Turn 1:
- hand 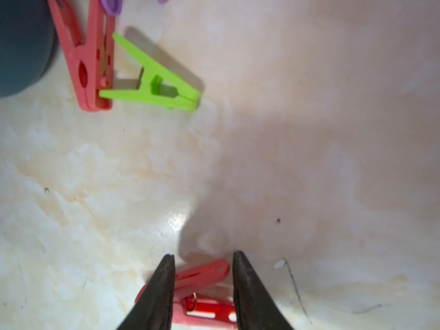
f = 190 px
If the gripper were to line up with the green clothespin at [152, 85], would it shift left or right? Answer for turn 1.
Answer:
left
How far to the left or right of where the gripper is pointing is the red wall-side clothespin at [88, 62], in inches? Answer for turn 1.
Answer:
left 2.2 inches
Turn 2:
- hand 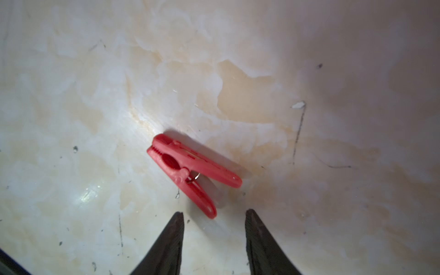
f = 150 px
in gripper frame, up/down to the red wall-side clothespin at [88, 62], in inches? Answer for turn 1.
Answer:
up 3.5 inches
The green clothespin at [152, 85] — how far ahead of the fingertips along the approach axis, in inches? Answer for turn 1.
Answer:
1.2 inches
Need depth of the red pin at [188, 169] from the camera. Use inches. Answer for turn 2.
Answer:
3.6 inches
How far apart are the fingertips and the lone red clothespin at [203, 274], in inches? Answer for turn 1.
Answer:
0.2 inches
